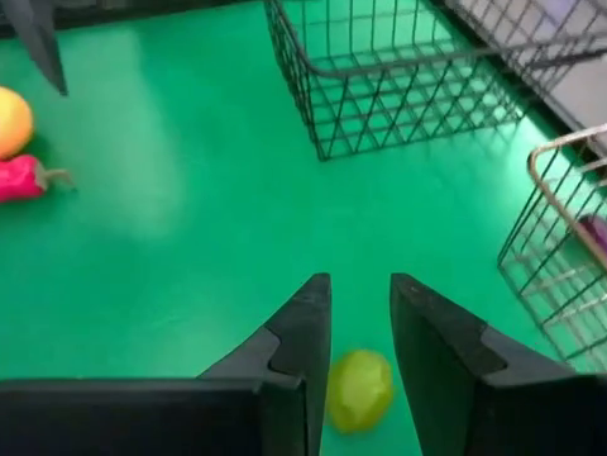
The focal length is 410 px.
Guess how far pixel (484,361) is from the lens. Approximately 6.3 cm.
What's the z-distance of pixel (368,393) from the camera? Its depth is about 24.9 cm.
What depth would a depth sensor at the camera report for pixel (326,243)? Roughly 35.2 cm from the viewpoint.
